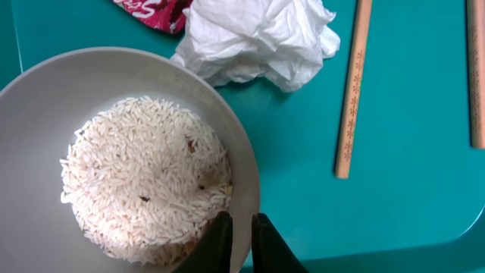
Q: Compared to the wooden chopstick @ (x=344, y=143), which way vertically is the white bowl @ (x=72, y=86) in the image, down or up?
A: Up.
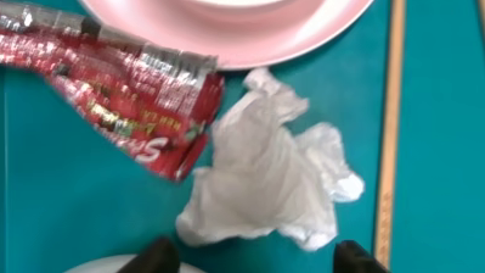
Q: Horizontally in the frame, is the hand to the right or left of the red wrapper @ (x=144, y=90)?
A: Right.
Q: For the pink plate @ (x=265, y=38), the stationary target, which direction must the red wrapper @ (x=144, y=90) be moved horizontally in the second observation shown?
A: Right.
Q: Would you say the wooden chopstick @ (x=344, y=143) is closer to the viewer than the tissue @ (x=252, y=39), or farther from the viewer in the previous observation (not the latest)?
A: Farther.
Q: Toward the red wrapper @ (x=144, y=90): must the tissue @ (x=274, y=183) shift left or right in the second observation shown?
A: Left.
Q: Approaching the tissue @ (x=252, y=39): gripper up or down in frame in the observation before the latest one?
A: Up.
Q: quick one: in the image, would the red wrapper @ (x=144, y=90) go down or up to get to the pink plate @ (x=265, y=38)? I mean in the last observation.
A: Up.
